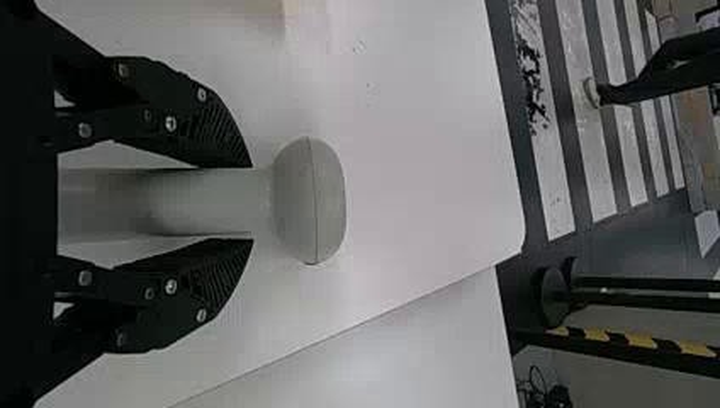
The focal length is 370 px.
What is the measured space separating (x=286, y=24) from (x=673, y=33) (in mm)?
6982

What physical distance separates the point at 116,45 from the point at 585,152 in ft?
9.908

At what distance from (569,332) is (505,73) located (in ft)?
4.734

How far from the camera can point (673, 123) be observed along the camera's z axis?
15.573ft

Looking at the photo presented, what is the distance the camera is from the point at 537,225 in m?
2.062

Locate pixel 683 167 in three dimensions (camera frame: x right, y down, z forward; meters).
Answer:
(4.232, -0.466, 4.870)

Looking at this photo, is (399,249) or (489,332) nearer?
(399,249)

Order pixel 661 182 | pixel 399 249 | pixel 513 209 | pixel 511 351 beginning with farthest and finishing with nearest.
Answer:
pixel 661 182
pixel 511 351
pixel 513 209
pixel 399 249

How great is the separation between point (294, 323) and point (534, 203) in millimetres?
2075

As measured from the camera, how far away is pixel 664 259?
3753 mm

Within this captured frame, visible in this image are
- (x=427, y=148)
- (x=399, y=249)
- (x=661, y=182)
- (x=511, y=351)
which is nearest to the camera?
(x=399, y=249)

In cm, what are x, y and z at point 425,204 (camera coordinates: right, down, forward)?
(5.4, 0.2, 33.3)

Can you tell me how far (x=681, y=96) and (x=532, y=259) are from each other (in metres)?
5.119

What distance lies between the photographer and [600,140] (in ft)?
9.517

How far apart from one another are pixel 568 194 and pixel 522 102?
0.710m

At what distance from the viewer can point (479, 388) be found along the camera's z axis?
0.414 metres

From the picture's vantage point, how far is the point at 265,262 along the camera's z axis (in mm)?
233

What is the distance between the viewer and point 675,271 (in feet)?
12.923

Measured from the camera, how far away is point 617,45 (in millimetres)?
3518

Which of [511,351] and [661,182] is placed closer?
[511,351]

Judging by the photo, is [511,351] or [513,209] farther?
[511,351]

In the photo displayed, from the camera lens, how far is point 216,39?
229 mm

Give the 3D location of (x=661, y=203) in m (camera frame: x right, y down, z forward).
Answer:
(3.161, 0.008, 3.908)
